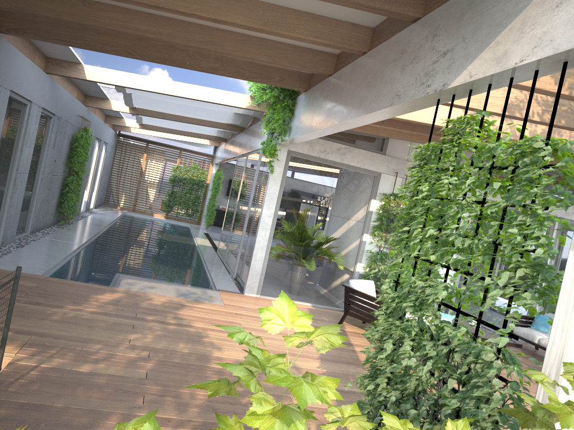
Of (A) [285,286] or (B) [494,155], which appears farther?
(A) [285,286]

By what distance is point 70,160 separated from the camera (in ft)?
38.9

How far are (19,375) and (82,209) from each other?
13.3 metres

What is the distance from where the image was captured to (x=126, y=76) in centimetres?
922

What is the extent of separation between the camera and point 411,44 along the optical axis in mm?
4044

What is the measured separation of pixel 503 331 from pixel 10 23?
6802 millimetres

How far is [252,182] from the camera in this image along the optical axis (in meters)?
10.4

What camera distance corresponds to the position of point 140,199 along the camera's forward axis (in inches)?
856

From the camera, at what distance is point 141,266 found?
9737 millimetres

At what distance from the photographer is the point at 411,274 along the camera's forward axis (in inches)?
137

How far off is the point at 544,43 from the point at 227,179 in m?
21.6

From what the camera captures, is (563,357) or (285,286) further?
(285,286)

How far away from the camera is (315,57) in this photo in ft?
20.1

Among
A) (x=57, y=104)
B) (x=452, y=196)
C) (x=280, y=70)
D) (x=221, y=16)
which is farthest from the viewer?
(x=57, y=104)

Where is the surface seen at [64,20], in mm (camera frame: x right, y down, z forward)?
(-2456, -2153, 5493)

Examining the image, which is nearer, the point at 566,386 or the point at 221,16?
the point at 566,386

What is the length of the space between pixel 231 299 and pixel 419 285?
5287 millimetres

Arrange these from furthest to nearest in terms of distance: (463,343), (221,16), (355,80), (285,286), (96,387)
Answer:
(285,286) → (355,80) → (221,16) → (96,387) → (463,343)

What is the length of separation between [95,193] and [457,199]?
56.6 ft

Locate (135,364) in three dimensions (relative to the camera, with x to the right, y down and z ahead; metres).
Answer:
(-1.37, 1.36, 4.50)

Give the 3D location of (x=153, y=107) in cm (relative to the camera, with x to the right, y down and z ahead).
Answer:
(-331, -268, 1235)

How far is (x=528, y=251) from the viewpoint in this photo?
245 cm

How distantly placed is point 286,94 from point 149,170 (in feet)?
49.6
